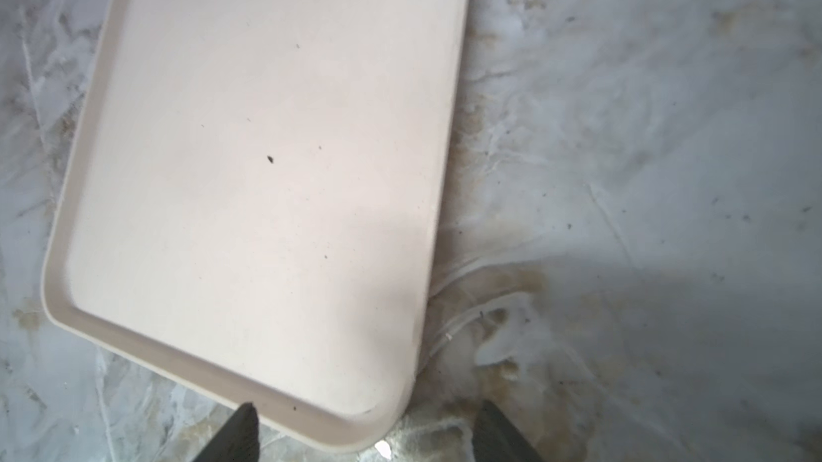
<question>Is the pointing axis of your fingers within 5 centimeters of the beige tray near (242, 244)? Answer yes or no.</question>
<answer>no</answer>
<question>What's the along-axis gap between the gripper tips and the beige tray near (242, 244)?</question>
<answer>9.3 centimeters</answer>
